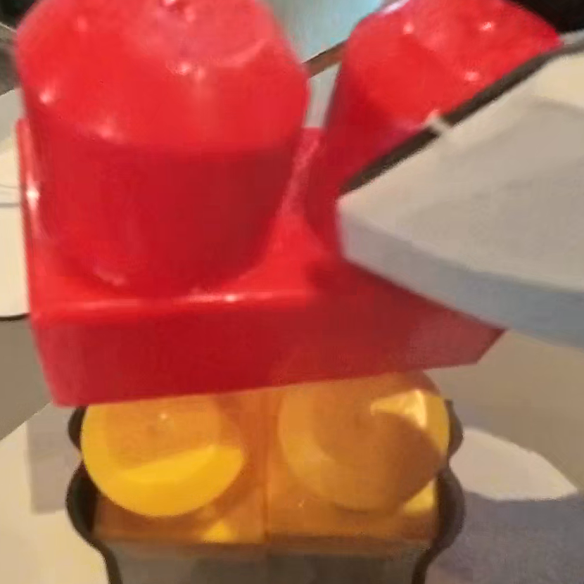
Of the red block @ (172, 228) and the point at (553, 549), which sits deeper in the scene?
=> the point at (553, 549)
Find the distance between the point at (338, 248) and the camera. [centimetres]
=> approx. 7.0 centimetres
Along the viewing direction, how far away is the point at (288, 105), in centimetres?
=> approx. 5.8 centimetres
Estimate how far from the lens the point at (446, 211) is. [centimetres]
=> approx. 5.5 centimetres
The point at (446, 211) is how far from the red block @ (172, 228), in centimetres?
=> approx. 2.6 centimetres
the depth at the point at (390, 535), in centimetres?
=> approx. 9.0 centimetres
